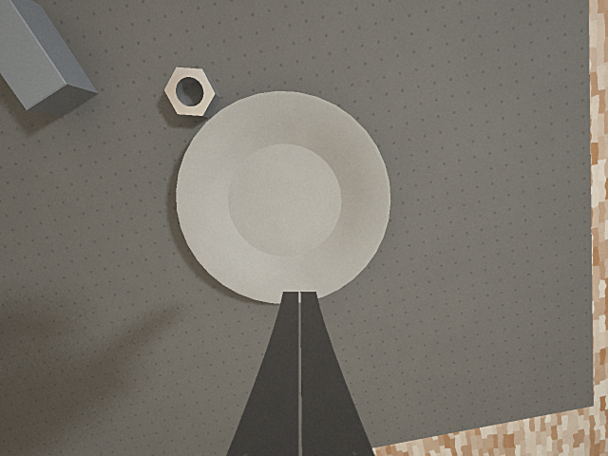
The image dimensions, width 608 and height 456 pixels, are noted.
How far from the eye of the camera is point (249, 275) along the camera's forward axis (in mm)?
269

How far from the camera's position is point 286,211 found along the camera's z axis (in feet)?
0.874

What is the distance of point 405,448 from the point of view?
114.5 cm

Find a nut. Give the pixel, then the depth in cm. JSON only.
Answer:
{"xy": [180, 87], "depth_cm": 23.8}

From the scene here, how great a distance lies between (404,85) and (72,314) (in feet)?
1.148

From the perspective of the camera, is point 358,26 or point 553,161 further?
point 553,161

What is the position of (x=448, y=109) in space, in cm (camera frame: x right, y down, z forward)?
(11.6, -9.4, 25.3)

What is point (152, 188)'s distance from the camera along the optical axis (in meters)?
0.265

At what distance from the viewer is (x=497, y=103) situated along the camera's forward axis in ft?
0.828

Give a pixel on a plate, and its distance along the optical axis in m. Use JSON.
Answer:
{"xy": [283, 196], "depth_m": 0.263}

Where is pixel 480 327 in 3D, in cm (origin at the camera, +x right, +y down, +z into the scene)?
(16.6, 9.3, 29.8)

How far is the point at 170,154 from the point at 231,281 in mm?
115

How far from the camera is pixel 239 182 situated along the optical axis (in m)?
0.260

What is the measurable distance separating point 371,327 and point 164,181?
0.736ft

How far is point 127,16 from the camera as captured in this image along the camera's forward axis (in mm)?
235

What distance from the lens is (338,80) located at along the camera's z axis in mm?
247

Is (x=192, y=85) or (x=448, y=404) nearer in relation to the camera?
(x=192, y=85)

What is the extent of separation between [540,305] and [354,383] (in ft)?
0.616

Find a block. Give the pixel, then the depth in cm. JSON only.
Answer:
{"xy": [39, 61], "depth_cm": 20.9}

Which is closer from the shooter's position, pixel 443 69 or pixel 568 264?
pixel 443 69
